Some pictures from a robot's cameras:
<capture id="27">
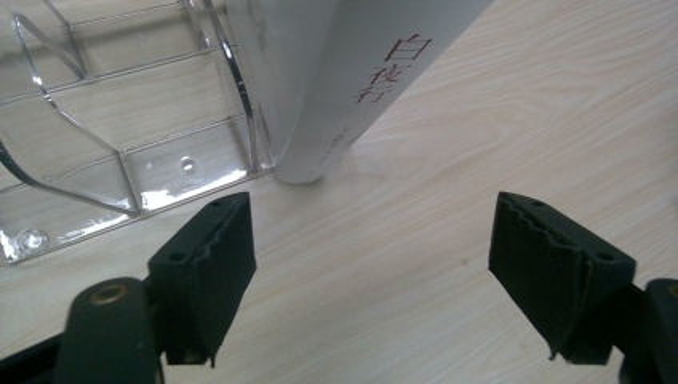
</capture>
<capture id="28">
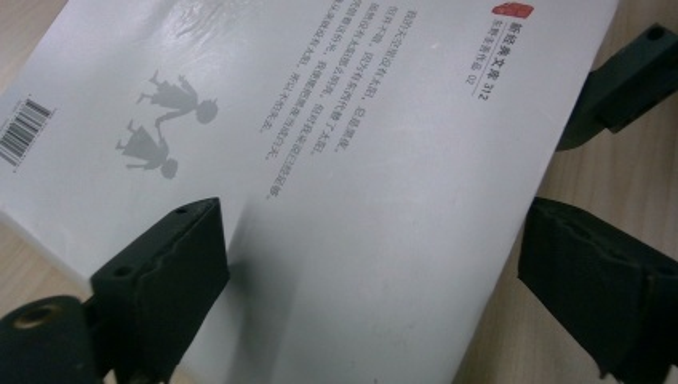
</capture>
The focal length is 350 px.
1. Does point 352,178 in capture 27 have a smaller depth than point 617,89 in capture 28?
No.
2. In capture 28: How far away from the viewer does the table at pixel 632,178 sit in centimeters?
13.9 cm.
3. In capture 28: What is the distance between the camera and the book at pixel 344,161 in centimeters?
10.2 cm.
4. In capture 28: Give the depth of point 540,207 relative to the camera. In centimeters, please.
8.0 cm.
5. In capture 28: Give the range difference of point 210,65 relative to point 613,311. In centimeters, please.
6.4 cm.
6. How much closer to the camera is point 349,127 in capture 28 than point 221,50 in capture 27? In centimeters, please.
15.1 cm.
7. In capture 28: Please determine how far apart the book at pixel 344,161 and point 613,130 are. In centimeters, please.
8.1 cm.
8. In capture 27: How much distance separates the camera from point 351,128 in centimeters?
16.2 cm.
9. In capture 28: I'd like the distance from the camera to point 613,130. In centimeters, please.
10.4 cm.
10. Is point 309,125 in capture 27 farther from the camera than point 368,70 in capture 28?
Yes.
